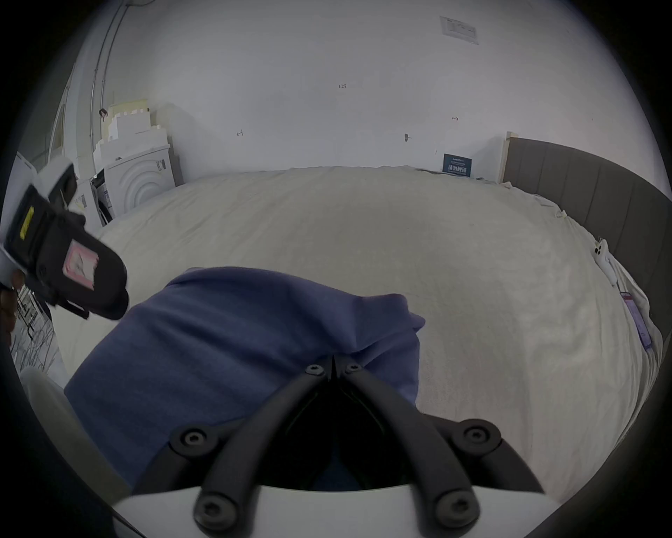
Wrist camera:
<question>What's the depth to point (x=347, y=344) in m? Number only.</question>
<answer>0.115</answer>
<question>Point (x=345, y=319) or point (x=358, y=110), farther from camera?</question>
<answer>point (x=358, y=110)</answer>
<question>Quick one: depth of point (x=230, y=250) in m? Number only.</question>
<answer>0.252</answer>
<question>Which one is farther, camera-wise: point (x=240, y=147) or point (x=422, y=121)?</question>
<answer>point (x=240, y=147)</answer>
